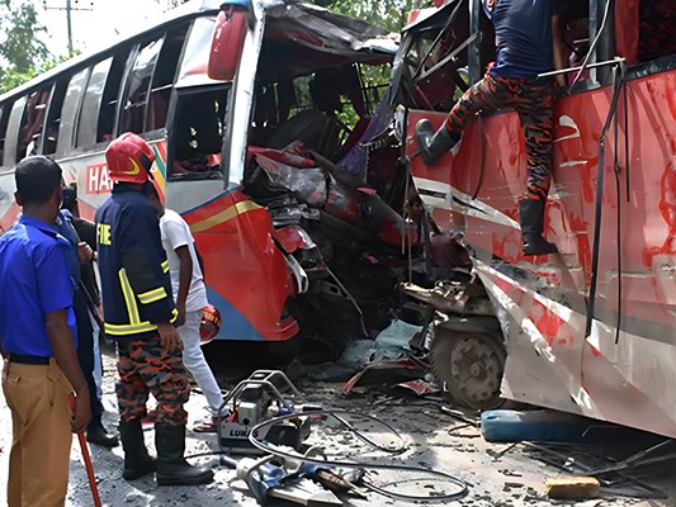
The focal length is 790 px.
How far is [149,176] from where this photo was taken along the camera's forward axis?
4398 mm

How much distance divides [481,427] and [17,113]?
8.67m

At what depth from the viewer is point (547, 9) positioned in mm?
4374

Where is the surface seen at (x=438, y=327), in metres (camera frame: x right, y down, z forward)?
(0.75, 0.55, 5.94)

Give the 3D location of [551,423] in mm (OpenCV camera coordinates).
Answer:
(1322, 1059, 4973)

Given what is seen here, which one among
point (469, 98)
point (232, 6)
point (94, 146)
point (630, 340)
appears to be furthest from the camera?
point (94, 146)

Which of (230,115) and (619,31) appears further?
(230,115)

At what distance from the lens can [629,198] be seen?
3.99 meters

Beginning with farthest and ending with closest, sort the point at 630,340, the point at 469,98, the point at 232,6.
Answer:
the point at 232,6 → the point at 469,98 → the point at 630,340

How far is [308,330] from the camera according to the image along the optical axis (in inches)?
291

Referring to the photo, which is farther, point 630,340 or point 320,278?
point 320,278

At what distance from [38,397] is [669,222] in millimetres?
2915

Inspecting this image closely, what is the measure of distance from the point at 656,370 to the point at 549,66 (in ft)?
5.64

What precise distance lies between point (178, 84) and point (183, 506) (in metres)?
3.96

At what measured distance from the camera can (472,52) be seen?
5.11 meters

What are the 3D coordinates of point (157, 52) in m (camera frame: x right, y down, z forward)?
(-1.69, -1.88, 7.39)

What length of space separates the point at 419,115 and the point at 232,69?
166 centimetres

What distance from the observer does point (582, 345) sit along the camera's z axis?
4363mm

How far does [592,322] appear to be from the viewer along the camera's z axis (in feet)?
14.0

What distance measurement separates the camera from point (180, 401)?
4314 millimetres

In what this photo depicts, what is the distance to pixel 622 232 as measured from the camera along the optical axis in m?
4.04

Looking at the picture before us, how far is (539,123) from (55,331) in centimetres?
280

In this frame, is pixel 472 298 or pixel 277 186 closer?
pixel 472 298
